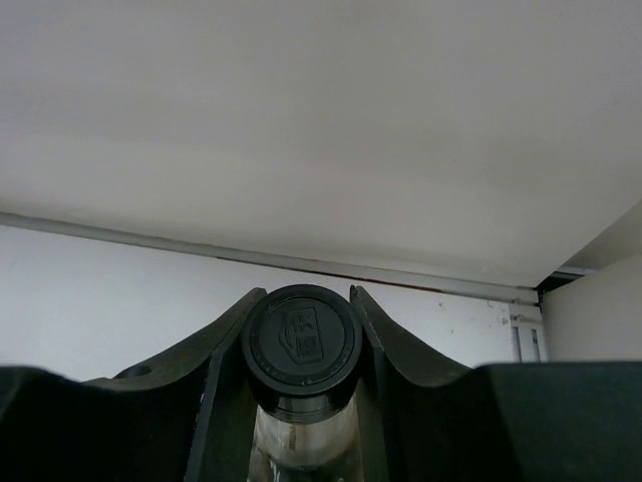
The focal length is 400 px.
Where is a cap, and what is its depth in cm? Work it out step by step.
Pixel: (302, 331)
Opposite edges: (301, 285), (301, 423)
Apparent size = 423 - 285 = 138 px
Actual size ≈ 3.7 cm
Depth = focal length * actual size / apparent size = 400 * 3.7 / 138 = 10.7 cm
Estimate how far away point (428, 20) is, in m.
0.32
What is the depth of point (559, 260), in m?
0.59
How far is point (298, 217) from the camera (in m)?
0.58
